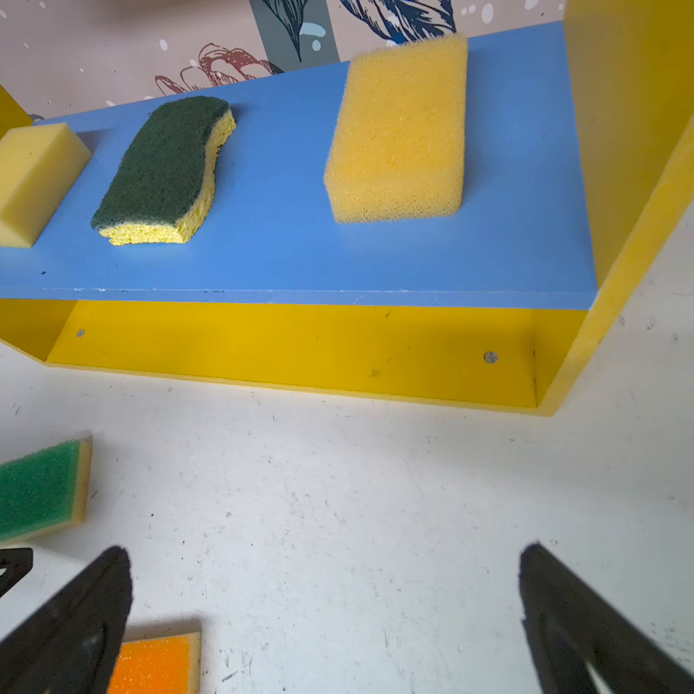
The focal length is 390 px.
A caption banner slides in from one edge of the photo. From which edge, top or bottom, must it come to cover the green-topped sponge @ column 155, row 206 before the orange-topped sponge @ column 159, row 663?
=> top
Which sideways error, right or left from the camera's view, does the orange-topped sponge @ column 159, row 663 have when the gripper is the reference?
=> left
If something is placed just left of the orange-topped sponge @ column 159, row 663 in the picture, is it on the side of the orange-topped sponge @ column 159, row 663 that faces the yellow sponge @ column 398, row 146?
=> no
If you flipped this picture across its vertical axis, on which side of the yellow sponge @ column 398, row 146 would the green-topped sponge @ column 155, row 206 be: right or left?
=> right
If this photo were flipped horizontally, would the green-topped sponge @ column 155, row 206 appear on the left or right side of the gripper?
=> right
